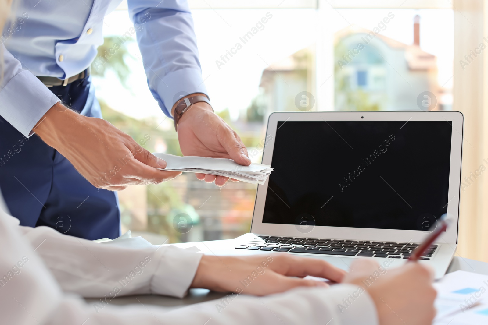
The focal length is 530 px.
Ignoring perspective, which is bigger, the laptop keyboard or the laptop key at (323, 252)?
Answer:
That would be the laptop keyboard.
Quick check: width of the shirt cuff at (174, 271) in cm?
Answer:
About 5.9 centimeters across.
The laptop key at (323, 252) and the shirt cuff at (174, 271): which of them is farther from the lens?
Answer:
Farther: the laptop key
